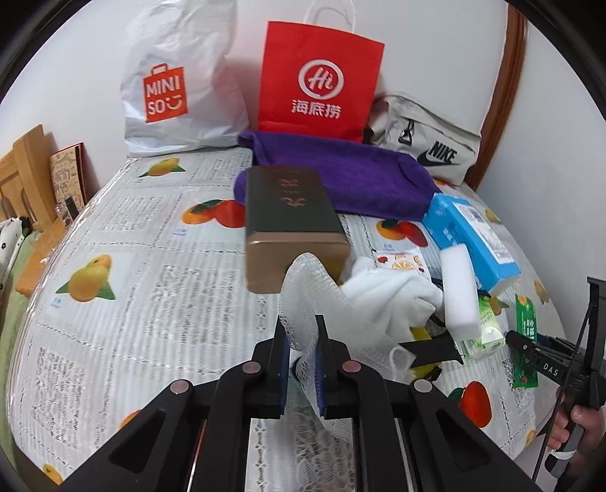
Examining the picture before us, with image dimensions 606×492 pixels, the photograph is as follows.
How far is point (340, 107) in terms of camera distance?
38.0 centimetres

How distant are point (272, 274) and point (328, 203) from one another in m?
0.079

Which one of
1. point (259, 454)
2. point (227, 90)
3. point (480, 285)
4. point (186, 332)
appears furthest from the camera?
point (227, 90)

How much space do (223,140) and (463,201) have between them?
0.424 metres

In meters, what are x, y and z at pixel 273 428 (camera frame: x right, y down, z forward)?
(-0.018, 0.111, 0.128)

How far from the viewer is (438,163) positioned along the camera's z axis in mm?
452

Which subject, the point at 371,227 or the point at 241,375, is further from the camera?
the point at 371,227

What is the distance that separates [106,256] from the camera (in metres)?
0.191

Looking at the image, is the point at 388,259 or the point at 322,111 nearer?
the point at 388,259

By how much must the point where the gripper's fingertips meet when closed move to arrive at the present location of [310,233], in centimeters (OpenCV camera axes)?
(0.8, -5.6, 3.9)

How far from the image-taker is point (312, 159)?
1.302 ft

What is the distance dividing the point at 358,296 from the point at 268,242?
7.1 centimetres

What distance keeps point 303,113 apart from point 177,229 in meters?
0.332

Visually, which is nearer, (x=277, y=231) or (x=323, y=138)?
(x=277, y=231)

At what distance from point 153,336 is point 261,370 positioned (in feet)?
0.433

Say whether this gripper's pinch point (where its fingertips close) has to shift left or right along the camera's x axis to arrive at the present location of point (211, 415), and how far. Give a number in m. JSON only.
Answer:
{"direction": "left", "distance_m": 0.024}

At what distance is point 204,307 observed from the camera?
0.594 ft

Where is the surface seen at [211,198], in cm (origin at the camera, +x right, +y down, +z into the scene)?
(-11.3, -8.4, 28.0)

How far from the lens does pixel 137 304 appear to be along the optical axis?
167 mm

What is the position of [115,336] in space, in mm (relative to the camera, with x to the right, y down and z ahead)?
(-153, 61, 142)

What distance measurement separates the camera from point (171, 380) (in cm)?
13.5

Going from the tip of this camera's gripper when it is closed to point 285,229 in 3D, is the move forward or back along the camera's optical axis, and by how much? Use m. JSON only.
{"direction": "forward", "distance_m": 0.037}

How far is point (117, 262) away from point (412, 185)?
493 millimetres

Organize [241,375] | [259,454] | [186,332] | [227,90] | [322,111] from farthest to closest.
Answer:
[322,111], [227,90], [186,332], [259,454], [241,375]

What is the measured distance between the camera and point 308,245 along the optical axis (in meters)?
0.167

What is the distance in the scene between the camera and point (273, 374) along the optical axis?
0.073 metres

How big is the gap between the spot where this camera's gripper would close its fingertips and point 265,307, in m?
0.068
